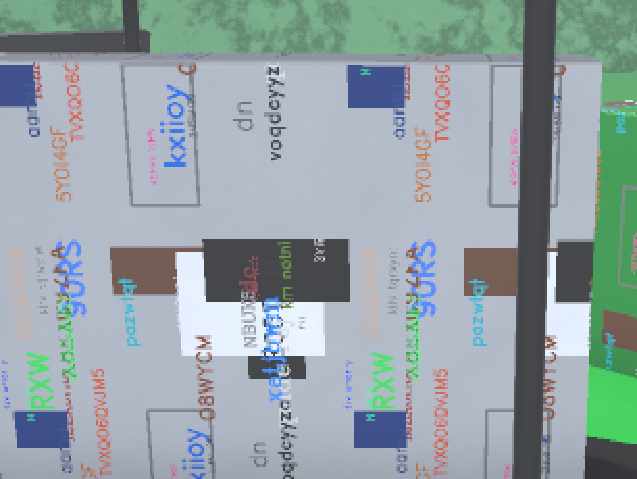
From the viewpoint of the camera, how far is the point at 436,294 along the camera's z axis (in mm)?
550

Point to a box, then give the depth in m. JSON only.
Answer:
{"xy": [271, 267], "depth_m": 0.555}

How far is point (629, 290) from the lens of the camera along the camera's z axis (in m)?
0.748

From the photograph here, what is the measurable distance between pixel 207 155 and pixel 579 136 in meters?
0.170

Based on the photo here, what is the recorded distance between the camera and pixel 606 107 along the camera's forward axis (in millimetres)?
767

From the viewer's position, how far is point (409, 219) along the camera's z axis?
544 mm

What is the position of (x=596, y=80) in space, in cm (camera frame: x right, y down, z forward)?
(12.5, -7.2, 52.2)

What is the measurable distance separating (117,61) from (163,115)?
30 millimetres

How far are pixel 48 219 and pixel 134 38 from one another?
7.85 inches

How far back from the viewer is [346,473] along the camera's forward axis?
0.575 meters

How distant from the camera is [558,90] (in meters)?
0.524

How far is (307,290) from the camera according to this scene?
55.6 centimetres

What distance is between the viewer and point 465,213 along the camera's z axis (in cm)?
54.1

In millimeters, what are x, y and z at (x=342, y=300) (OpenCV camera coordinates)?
(11, 29, 555)
